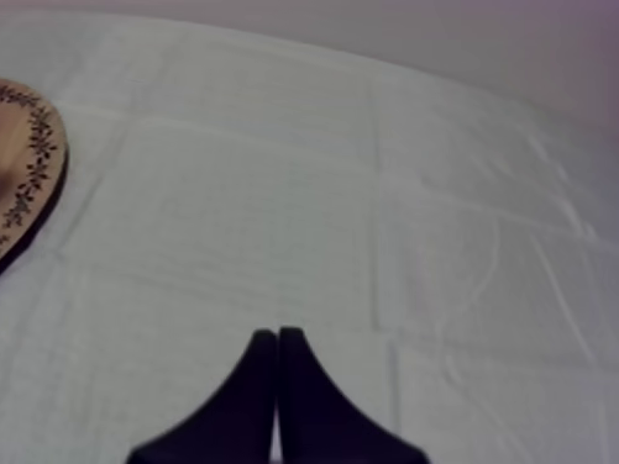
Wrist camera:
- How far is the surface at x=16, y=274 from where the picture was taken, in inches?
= 10.6
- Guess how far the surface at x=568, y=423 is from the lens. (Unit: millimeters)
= 312
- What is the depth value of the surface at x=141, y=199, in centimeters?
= 34.5
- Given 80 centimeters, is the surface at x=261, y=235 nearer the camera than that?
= yep
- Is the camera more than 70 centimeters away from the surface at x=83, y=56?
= nope
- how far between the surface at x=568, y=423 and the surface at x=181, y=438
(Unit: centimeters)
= 35.4
